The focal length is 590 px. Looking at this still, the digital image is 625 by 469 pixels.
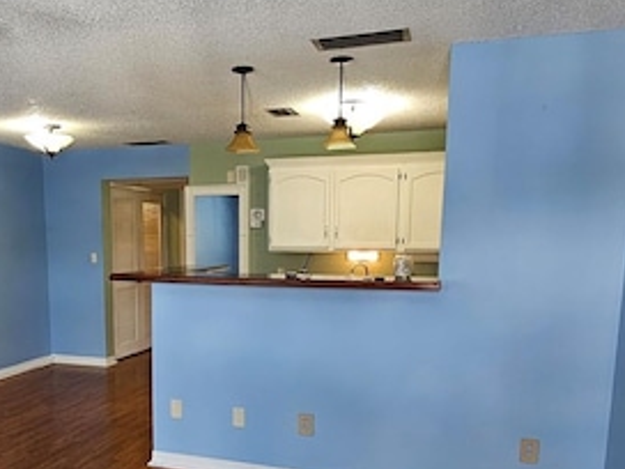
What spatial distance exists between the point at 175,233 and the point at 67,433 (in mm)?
4213

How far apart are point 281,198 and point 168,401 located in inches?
90.8

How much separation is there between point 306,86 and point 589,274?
1965 millimetres

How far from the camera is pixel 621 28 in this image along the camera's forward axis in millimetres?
3104

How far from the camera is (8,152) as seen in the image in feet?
19.3

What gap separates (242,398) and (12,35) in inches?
90.4

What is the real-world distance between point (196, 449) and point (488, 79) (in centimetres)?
265

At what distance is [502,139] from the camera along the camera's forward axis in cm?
320

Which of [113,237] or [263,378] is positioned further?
[113,237]

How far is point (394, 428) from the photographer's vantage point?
129 inches

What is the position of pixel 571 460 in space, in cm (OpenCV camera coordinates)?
(128, 117, 309)

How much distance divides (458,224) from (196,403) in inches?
73.4

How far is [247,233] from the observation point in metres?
5.79

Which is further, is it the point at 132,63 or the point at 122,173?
the point at 122,173

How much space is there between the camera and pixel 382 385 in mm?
3291

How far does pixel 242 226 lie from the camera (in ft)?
19.0

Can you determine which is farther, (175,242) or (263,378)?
(175,242)

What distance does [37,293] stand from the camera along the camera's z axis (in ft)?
20.5

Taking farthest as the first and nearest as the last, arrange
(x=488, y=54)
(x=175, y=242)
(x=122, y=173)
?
(x=175, y=242), (x=122, y=173), (x=488, y=54)

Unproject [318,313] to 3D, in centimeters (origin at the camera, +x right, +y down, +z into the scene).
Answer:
(1, 47, 339)

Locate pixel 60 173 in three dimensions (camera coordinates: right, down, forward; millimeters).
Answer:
(-2829, -662, 6421)

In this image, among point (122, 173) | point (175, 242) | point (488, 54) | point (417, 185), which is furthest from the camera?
point (175, 242)

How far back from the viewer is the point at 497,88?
10.6 feet
